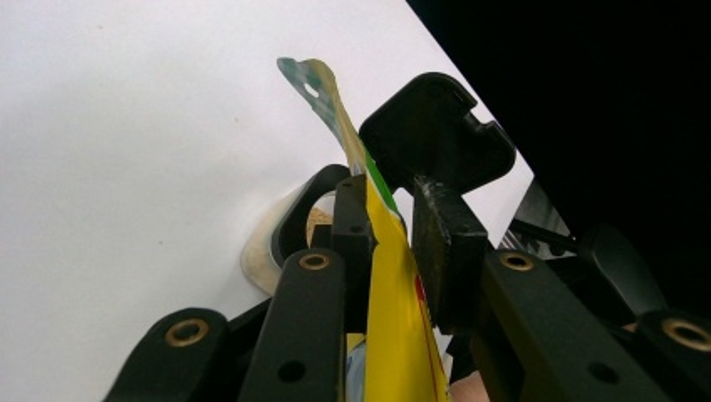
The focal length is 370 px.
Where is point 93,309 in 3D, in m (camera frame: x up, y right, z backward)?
(-0.062, -0.151, -0.208)

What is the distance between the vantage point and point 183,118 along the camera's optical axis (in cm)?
26.4

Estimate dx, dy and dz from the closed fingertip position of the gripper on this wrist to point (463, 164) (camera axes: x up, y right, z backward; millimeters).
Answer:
(23, 51, -95)

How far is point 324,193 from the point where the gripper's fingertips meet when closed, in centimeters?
10.7

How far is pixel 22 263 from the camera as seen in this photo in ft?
0.645

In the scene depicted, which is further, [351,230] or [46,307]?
[46,307]

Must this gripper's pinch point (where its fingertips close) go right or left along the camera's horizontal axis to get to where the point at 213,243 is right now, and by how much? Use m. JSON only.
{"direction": "left", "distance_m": 0.108}

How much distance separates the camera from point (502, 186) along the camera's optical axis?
17.53 inches

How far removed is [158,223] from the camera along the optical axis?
23.7cm

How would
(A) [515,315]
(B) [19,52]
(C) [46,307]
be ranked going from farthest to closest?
(B) [19,52], (C) [46,307], (A) [515,315]

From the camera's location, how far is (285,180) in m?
0.295

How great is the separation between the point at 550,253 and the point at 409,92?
5.310 feet

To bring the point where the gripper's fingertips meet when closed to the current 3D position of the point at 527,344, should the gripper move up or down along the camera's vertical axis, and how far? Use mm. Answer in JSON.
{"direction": "down", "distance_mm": 21}

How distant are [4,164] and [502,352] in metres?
0.267

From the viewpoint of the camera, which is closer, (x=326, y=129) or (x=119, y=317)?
(x=119, y=317)

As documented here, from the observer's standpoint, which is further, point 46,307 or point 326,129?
point 326,129

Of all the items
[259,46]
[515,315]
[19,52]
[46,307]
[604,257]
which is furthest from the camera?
[604,257]

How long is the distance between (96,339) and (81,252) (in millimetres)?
51

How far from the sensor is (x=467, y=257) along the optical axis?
8.1cm

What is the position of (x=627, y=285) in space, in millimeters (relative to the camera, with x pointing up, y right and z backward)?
(-94, 304, -403)

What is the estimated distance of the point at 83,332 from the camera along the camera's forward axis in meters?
0.203

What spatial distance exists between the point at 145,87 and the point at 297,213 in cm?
15.4

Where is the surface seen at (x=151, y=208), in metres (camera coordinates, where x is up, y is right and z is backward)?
(-0.005, -0.134, -0.238)

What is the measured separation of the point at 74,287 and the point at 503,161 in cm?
24.9

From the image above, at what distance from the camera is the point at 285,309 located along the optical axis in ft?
0.206

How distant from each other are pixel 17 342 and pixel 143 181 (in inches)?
4.18

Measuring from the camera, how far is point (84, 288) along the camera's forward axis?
0.208 metres
